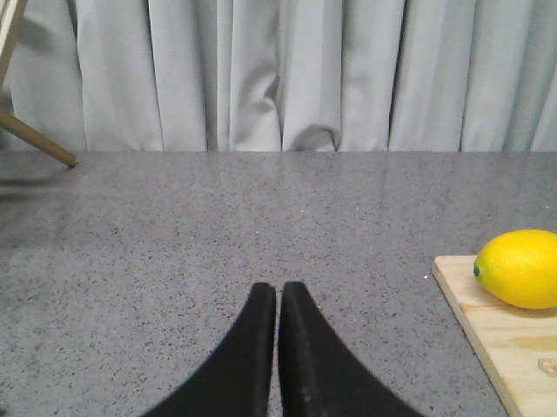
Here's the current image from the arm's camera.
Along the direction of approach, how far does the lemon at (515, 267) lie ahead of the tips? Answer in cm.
About 20.1 cm.

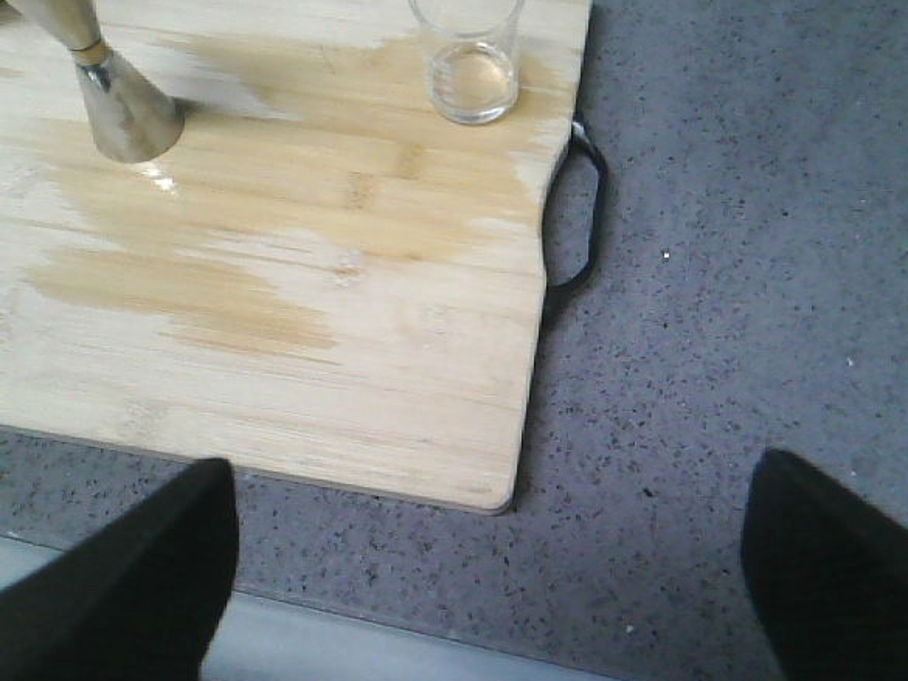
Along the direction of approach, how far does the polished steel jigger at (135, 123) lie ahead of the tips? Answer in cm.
About 24.9 cm.

